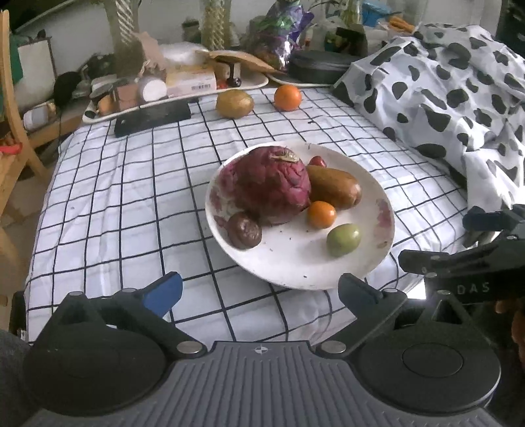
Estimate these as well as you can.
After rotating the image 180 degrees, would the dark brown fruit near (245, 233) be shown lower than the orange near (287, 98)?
no
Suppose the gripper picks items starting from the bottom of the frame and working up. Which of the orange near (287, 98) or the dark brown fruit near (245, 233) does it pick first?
the dark brown fruit
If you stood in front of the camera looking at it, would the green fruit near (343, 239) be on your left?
yes
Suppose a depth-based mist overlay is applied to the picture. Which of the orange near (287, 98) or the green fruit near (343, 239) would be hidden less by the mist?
the green fruit
